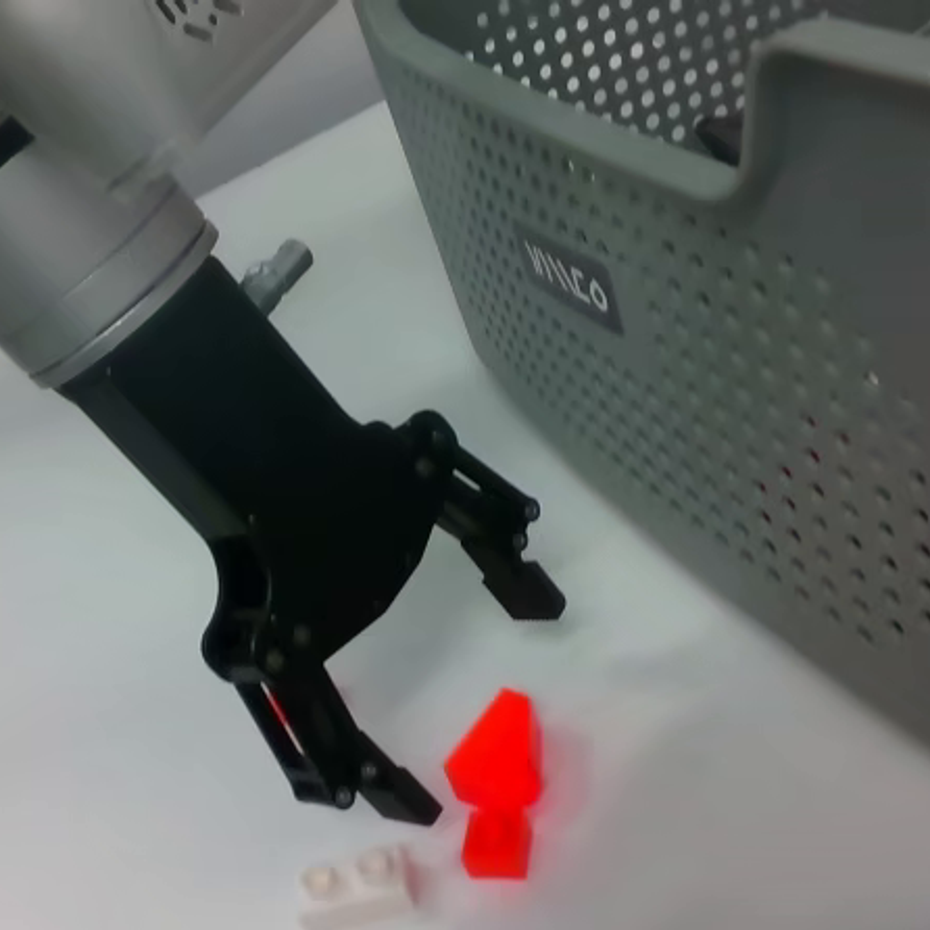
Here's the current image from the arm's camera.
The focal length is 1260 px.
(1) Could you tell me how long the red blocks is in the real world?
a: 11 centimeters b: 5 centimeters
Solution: b
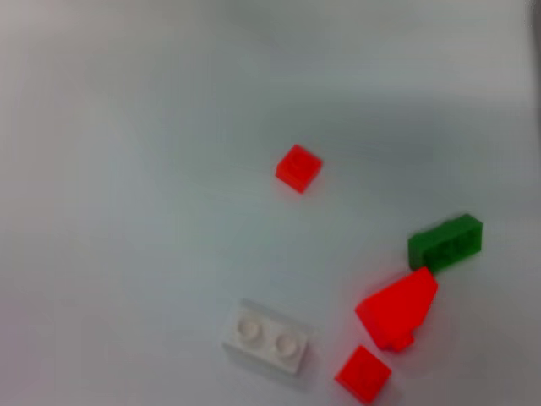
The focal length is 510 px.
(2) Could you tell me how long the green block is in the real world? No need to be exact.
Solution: 3 centimeters
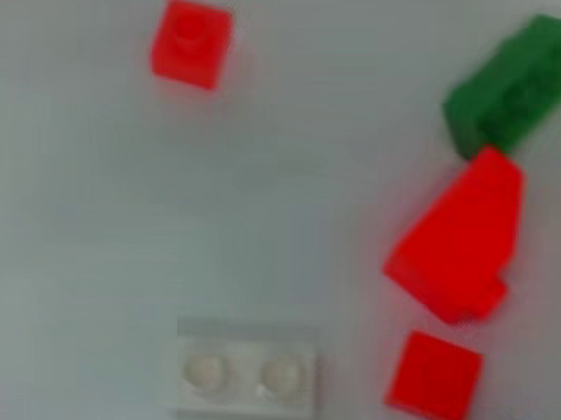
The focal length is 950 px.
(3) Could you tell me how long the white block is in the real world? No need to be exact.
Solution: 3 centimeters
